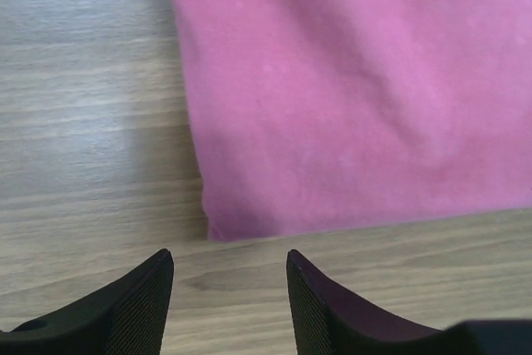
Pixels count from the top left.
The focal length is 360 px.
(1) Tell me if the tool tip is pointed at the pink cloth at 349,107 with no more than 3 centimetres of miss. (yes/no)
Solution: No.
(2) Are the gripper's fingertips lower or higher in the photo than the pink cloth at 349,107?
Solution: Lower.
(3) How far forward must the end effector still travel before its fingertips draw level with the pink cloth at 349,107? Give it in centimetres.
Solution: 3.5
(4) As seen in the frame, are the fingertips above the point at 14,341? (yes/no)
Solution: Yes.
